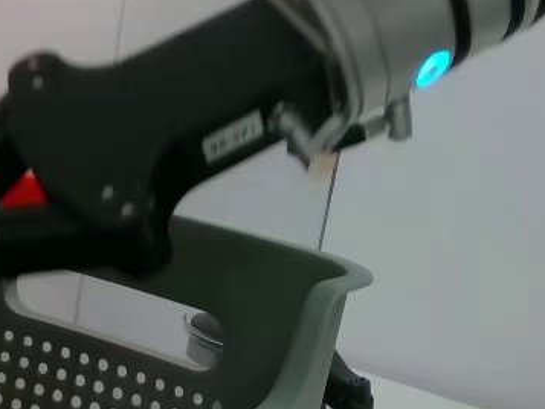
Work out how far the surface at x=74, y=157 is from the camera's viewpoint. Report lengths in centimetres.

31.3 centimetres

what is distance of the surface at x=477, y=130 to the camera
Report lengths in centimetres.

87.4 centimetres

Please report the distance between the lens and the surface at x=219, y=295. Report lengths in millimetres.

386 millimetres

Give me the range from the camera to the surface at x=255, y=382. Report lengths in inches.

14.9 inches

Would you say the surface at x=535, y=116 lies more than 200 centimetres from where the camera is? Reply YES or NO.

NO

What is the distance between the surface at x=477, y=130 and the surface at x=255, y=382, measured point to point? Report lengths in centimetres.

55.4 centimetres

